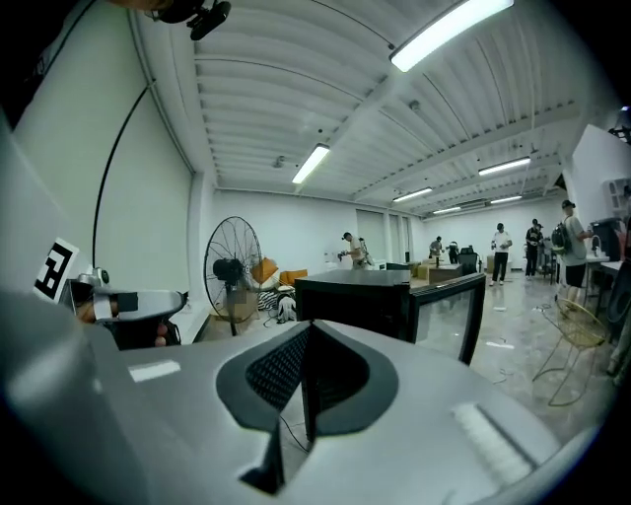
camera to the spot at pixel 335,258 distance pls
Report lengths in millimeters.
~4837 millimeters
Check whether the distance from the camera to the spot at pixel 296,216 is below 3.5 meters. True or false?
false
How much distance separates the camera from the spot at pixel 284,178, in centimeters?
~374.3 centimeters
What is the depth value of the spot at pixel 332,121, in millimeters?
~1920 millimeters
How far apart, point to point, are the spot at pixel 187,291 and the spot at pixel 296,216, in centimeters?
~332.9 centimeters
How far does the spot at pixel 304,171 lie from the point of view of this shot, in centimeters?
~272.1 centimeters
